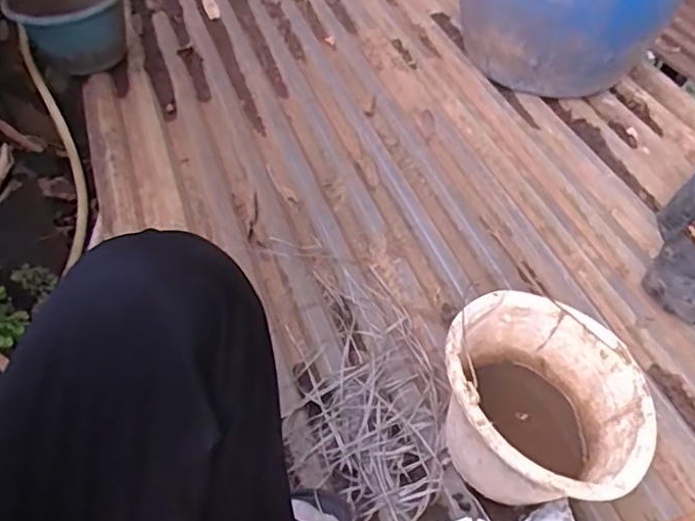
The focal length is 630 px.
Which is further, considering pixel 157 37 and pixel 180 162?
pixel 157 37

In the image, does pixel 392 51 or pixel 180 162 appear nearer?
pixel 180 162

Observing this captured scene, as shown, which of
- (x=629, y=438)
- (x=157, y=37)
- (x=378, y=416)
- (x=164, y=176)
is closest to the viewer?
(x=629, y=438)

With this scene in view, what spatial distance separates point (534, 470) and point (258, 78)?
98.8 cm

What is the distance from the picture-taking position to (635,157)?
4.194 ft

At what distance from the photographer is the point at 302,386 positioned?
86.3 centimetres

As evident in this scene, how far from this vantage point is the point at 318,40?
57.19 inches

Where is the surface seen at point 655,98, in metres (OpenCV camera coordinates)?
(0.666, -0.351, 1.390)

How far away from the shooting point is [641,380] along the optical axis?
0.716 metres

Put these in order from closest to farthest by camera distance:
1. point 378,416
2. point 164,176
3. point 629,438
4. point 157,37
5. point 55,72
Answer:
point 629,438 → point 378,416 → point 164,176 → point 55,72 → point 157,37

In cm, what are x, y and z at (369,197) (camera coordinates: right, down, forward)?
(3.9, -11.4, 114.0)

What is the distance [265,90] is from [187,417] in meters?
1.049

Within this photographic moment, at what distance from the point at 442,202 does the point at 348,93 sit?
13.47 inches

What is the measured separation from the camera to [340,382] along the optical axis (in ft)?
2.828

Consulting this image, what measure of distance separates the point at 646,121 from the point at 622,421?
2.804 ft

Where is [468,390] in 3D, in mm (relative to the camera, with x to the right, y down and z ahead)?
(129, 140, 678)

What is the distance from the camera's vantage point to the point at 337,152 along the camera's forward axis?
1208 mm

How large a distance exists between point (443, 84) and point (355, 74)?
194 millimetres

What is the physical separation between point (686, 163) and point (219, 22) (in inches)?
41.35

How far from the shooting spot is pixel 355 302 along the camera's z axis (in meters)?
0.967

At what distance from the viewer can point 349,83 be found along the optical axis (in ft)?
4.388

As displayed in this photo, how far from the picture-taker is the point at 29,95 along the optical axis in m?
1.224

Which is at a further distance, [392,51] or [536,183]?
[392,51]
